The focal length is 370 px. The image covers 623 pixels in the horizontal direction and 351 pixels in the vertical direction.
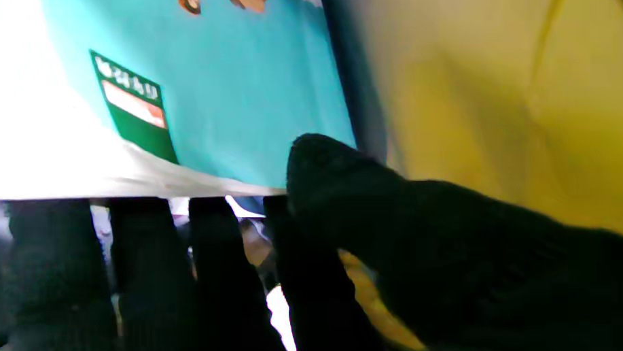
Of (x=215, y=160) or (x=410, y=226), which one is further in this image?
(x=215, y=160)

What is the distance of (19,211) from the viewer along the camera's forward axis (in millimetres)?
83

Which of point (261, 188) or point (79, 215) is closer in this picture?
point (79, 215)

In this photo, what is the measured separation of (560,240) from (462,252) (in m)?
0.014

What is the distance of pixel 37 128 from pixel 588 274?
10.4cm

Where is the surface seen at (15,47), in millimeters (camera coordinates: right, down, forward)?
(-64, -28, 75)

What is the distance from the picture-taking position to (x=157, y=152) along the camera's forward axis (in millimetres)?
98

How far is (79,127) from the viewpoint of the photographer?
83 millimetres

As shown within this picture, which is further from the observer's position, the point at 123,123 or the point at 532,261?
the point at 123,123

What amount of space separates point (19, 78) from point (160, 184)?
39 mm

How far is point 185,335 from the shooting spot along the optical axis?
0.082 meters

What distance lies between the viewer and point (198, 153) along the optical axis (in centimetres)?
10.8

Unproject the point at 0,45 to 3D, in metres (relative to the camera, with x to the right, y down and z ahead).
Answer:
(-0.067, -0.028, 0.074)

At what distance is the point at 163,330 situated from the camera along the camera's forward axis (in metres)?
0.081

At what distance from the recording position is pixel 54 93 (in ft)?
0.260

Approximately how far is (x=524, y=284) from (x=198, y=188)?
0.269 feet

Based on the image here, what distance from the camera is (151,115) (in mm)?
98

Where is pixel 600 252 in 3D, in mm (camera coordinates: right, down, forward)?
(42, 11, 57)

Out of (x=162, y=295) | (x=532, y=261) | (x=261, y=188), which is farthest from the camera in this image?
(x=261, y=188)

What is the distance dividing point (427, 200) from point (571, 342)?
0.029 metres

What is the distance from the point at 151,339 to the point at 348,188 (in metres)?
0.053

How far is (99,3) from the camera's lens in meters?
0.091

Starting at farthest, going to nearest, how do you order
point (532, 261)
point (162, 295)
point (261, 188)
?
point (261, 188)
point (162, 295)
point (532, 261)
